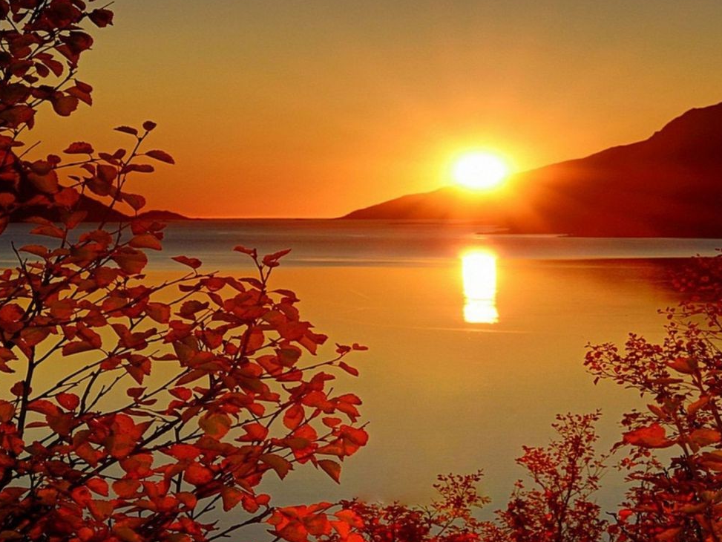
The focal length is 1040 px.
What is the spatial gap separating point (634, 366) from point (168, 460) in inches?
1620

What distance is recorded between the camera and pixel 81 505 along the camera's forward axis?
595cm

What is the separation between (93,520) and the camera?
627 centimetres

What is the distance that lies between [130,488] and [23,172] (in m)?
2.30

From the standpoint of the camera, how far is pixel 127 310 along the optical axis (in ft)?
20.7

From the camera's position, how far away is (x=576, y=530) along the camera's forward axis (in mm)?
40954

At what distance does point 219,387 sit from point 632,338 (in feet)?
89.9

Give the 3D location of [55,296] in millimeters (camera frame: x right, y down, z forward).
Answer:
(-1807, 153, 6185)

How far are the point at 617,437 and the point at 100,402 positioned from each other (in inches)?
1522

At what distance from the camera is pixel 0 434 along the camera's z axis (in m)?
5.73

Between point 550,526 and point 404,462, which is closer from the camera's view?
point 550,526

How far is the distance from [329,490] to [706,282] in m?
38.6

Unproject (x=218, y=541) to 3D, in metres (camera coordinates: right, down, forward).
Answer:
(-7.29, 13.85, 53.01)

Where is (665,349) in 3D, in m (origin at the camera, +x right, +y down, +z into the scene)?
(13.99, 3.61, 47.46)

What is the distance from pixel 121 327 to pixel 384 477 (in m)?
59.1

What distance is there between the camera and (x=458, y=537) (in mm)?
37076

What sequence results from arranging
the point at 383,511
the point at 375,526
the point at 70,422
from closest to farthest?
the point at 70,422 < the point at 375,526 < the point at 383,511

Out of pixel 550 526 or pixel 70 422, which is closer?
pixel 70 422

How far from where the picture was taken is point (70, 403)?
243 inches

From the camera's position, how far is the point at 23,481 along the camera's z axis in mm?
42520

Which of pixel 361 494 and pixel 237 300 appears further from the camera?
pixel 361 494

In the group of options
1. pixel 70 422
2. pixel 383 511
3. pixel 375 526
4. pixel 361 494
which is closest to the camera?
pixel 70 422

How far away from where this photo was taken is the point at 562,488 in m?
43.2
